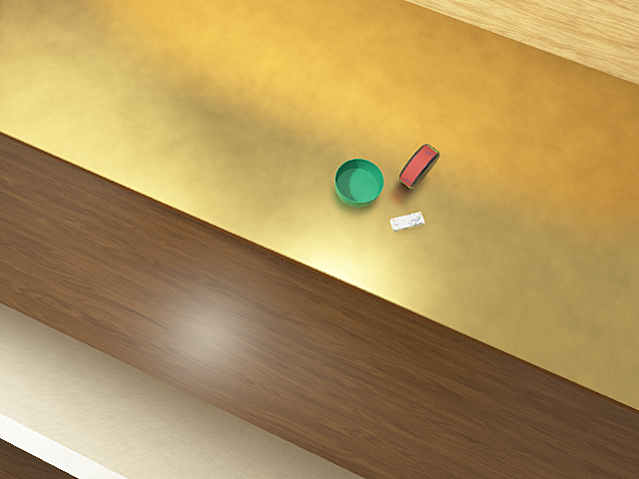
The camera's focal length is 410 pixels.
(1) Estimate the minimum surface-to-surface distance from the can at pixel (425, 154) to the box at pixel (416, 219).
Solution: 4.7 centimetres
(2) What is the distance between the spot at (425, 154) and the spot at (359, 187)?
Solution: 13.8 centimetres
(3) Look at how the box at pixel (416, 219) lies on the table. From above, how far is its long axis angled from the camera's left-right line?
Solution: 15°
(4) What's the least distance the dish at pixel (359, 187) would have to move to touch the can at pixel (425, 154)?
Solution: 3.0 centimetres
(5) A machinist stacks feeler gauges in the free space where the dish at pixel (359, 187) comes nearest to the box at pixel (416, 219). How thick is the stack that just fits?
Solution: 4.7 centimetres
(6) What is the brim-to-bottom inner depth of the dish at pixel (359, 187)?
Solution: 2.9 centimetres
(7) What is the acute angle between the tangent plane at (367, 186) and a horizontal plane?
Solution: 0°
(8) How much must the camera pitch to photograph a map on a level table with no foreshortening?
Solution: 20°
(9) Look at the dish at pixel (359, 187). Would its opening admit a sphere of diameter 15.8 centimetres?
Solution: no
